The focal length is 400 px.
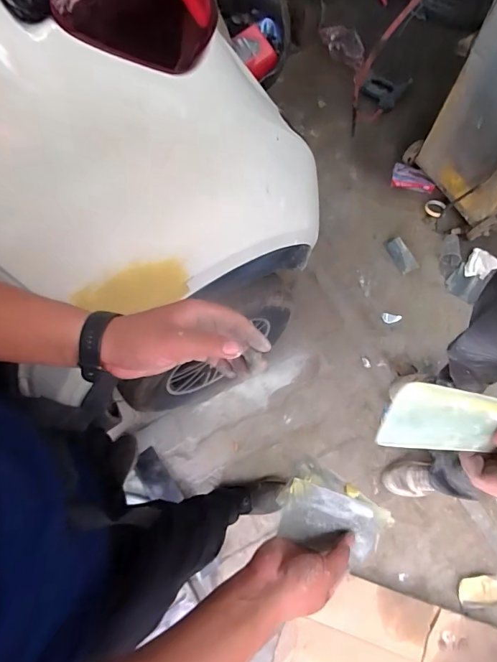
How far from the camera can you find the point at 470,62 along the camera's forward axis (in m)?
1.19

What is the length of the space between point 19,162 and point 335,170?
4.331 feet

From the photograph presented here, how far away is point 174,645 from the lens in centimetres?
38.3

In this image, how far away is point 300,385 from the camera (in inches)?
57.45

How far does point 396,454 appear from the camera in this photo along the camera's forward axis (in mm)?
1295

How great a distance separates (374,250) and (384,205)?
20.4 cm

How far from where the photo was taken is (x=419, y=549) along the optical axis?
1225 millimetres

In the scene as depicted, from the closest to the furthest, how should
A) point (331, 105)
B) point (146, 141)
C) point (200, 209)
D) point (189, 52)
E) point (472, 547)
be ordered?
point (189, 52), point (146, 141), point (200, 209), point (472, 547), point (331, 105)

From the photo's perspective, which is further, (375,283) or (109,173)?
(375,283)

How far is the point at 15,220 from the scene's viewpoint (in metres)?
0.73

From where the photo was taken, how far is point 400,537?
1215mm

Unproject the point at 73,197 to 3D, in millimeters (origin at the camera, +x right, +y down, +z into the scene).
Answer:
(-283, -223, 727)

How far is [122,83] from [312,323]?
1086 mm

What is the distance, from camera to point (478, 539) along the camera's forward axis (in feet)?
3.93

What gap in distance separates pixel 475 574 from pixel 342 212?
1.38m

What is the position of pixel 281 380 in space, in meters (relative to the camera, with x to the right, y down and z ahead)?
(0.138, 0.183, 1.466)

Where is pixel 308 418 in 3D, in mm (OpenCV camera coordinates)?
(227, 314, 1406)

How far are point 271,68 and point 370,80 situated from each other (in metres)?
0.45

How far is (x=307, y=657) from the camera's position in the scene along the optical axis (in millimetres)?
1167

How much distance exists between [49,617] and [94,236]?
58.1cm

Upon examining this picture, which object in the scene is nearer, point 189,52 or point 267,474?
point 189,52

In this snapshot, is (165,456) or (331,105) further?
(331,105)

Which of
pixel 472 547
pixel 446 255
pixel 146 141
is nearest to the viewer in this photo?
pixel 146 141
